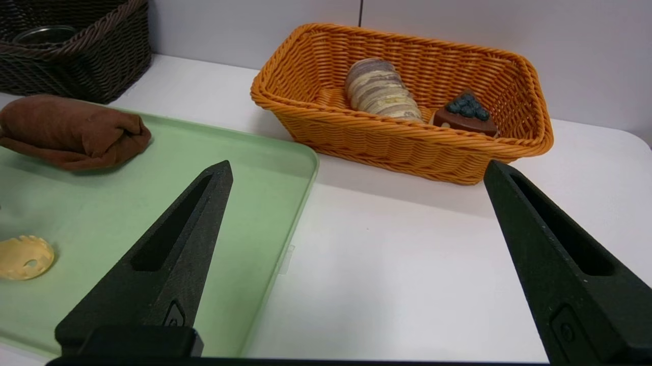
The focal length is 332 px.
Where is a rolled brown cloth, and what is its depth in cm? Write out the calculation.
Location: (72, 129)
Edge pixels: (65, 169), (81, 101)
Apparent size = √((81 − 65)² + (169 − 101)²) = 70 px
True size ≈ 7.6 cm
Distance from the camera = focal length × true size / apparent size = 332 × 7.6 / 70 = 36.0 cm
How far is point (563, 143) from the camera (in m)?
0.436
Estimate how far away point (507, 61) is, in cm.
40.8
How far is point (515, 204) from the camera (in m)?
0.095
